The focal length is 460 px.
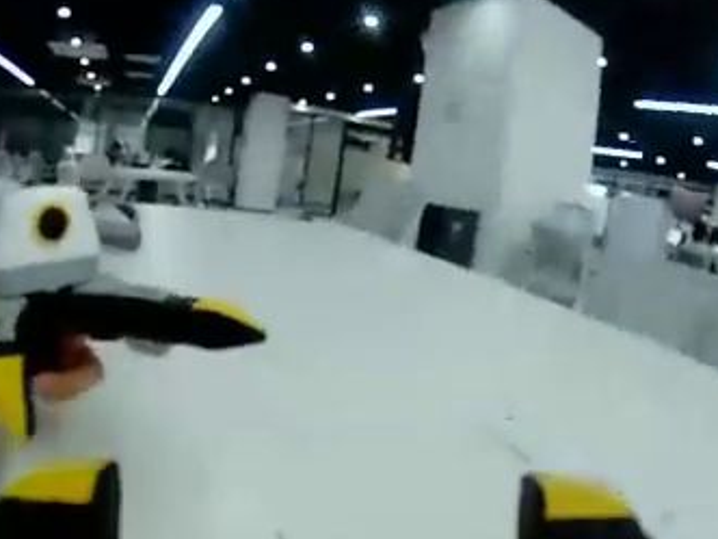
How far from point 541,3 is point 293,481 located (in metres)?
2.916

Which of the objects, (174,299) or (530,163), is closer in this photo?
(174,299)

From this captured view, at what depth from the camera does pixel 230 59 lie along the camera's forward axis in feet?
15.832

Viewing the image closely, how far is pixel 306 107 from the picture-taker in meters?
5.366

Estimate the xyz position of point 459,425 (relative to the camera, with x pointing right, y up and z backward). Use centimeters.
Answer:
(9.6, -14.5, -40.3)

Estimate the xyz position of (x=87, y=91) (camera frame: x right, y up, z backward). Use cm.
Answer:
(-332.2, 222.1, -460.6)

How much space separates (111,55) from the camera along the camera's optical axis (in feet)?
14.208

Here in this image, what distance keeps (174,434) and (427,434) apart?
0.212m

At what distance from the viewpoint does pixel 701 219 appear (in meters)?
3.432

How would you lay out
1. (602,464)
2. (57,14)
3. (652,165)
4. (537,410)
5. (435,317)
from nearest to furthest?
(602,464)
(537,410)
(435,317)
(57,14)
(652,165)

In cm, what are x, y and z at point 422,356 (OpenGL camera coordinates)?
(8.1, -10.9, -56.4)

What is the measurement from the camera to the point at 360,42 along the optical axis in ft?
13.808

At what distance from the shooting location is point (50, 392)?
232 millimetres

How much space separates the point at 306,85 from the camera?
17.121 feet

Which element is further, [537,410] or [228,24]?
[228,24]

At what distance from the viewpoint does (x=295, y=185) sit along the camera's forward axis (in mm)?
5387

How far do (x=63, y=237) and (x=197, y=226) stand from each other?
1.023 metres

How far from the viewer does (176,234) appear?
1.052 m

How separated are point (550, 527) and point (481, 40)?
2.906 m

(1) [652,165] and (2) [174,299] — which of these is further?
(1) [652,165]

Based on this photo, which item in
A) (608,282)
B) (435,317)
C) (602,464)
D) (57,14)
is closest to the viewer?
(602,464)

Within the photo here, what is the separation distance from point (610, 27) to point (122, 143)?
5.159m

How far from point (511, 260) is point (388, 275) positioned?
1.689m
